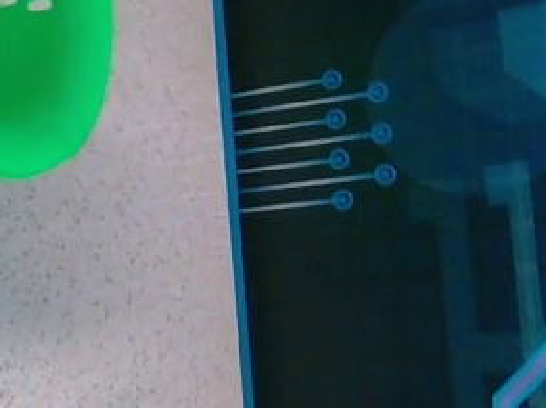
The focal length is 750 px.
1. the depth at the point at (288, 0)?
0.713 meters
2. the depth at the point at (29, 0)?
0.239 meters
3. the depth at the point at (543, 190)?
0.640 meters
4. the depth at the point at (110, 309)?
0.425 meters
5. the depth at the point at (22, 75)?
0.227 meters
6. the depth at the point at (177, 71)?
0.568 meters
